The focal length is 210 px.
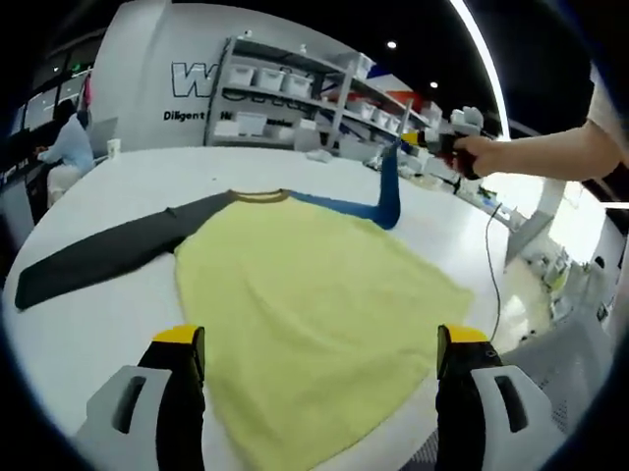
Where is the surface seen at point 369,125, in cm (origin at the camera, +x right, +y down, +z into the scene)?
(83.7, -183.2, 306.2)

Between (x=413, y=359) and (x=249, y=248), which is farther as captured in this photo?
(x=249, y=248)

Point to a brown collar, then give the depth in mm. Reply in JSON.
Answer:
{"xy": [259, 196], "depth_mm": 414}

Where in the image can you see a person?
(69,142)

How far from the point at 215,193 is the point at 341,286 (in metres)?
0.315

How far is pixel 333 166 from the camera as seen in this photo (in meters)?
0.992

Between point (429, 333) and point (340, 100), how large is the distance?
8.869 feet

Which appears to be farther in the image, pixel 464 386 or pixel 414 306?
pixel 414 306

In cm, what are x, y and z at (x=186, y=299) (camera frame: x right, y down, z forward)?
(-12.5, 6.1, 16.1)

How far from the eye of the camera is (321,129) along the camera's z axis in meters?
2.626

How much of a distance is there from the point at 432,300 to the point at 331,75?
3.137m

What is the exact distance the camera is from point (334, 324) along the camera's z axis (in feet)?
0.615

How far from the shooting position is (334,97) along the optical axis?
8.510 ft

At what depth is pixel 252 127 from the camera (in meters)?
2.057

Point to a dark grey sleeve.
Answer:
(108, 255)

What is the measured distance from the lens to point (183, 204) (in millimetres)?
316

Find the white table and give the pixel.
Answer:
(128, 315)

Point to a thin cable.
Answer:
[490, 265]

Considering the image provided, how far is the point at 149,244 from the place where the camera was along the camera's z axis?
0.199 m

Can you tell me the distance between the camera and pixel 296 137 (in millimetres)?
2114

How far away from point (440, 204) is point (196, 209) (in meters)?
1.012

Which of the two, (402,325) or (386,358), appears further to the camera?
(402,325)
